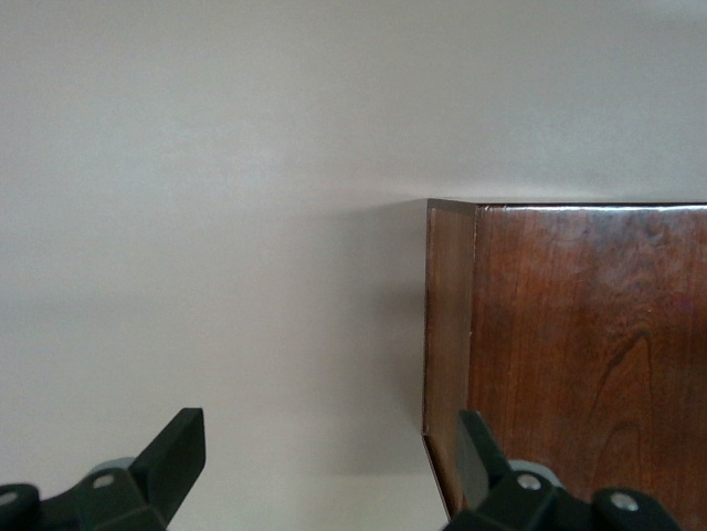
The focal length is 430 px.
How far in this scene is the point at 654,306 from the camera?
0.380 m

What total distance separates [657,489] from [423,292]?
12.80 inches

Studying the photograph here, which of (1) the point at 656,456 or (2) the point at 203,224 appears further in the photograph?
(2) the point at 203,224

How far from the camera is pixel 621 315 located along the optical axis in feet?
1.248

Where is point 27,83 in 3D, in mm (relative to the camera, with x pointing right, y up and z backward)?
(-411, 232, -530)

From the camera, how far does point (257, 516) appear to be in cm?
65.0

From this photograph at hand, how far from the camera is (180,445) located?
0.130 m

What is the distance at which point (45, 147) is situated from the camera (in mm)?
544

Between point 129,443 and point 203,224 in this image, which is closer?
point 203,224

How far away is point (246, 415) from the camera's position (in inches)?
24.37

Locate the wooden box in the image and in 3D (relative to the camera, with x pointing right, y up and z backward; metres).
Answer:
(574, 333), at (0.196, -0.057, -0.382)

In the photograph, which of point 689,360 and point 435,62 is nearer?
point 689,360

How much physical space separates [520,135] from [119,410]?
2.215ft

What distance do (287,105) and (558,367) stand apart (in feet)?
1.418

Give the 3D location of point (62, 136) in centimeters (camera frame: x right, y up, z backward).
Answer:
(-37.7, 17.1, -54.2)

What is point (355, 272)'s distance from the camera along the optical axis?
0.585 m

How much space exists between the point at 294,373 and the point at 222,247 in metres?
0.203

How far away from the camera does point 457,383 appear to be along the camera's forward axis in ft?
1.398
